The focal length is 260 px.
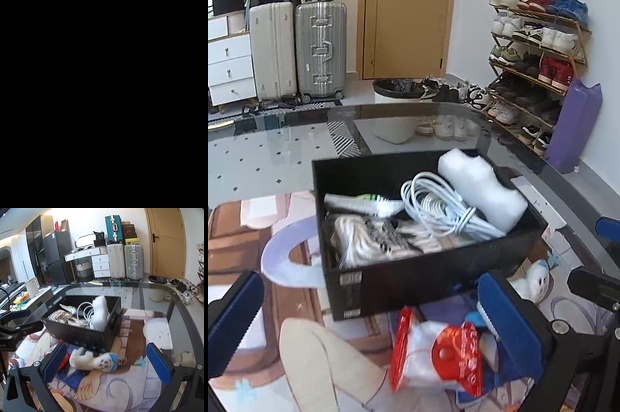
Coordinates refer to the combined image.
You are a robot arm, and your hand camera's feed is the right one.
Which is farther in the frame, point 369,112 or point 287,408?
point 369,112

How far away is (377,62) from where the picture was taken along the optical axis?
6.890 feet

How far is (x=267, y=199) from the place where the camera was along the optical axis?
266 millimetres

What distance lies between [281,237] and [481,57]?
2305 millimetres

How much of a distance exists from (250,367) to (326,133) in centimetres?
39.2

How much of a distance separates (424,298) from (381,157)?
130mm

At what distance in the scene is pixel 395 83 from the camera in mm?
1266

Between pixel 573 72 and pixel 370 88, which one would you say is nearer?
pixel 573 72

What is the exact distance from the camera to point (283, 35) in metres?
1.222

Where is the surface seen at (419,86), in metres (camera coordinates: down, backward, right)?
(-0.598, -1.194, 0.042)

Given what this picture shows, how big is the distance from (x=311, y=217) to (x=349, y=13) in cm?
219.1

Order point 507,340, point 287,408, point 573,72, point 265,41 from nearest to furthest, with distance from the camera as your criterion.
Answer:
point 507,340
point 287,408
point 573,72
point 265,41

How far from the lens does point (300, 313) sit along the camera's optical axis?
0.179 meters

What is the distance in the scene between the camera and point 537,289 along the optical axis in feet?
0.669

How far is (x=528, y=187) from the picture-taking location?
37.0 centimetres

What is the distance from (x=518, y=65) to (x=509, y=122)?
1.433ft

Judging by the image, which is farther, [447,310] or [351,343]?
[447,310]

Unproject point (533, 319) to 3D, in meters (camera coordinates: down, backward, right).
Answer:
(0.038, -0.073, 0.041)

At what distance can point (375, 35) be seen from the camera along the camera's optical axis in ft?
6.243

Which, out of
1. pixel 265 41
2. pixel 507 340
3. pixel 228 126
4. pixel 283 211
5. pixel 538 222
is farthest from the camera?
pixel 265 41

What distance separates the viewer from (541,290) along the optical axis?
0.679 ft

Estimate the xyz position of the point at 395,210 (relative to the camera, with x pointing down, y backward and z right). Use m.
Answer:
(0.004, -0.217, -0.015)

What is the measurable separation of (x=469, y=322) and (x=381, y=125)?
410mm
